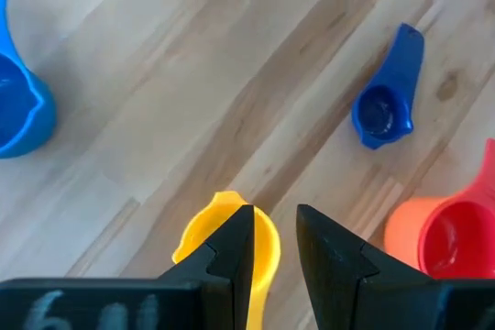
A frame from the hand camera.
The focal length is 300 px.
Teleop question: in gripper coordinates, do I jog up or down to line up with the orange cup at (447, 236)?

down

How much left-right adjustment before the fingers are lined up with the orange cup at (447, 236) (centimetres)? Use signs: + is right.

+17.0

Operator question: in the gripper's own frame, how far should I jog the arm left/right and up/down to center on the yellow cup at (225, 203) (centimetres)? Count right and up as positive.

-2.9, -4.2

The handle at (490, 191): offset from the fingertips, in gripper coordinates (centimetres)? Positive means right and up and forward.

+18.0, -4.2, +11.8

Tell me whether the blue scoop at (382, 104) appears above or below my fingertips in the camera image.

above

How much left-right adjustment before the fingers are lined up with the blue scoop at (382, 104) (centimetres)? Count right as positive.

+11.0

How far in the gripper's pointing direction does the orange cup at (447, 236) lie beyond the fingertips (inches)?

5.4

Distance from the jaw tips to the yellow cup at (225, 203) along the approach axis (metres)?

0.096

